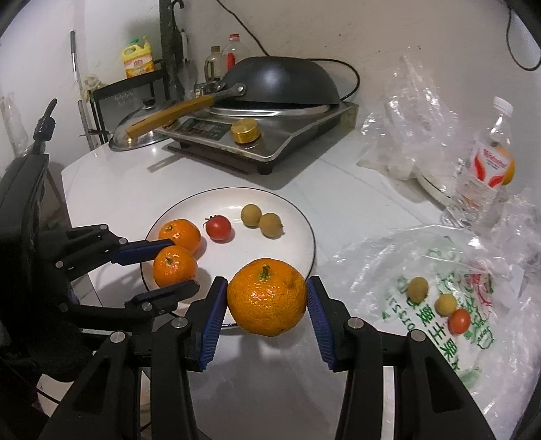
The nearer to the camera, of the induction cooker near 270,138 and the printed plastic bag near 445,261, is the printed plastic bag.
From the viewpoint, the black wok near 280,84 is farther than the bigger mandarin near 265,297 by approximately 27.1 cm.
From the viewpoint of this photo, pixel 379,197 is 31.9 cm away.
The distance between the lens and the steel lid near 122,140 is 51.2 cm.
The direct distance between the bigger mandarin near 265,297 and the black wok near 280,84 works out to 40.8 cm.
